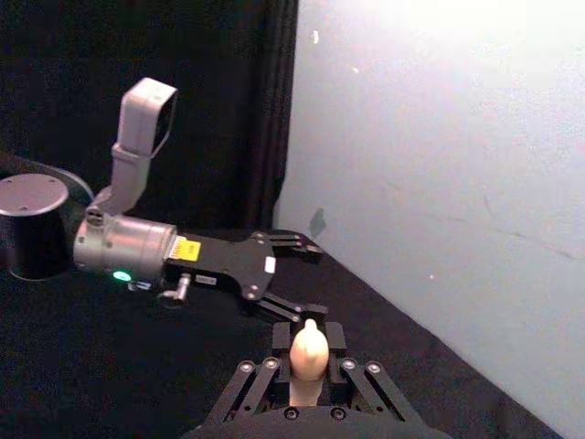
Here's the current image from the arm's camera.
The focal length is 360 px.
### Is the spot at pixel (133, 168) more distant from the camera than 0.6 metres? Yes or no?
No

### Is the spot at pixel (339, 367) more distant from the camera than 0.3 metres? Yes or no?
No

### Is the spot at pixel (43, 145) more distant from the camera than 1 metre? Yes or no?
No

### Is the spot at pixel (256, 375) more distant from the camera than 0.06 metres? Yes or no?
Yes

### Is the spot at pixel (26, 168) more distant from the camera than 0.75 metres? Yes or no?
No

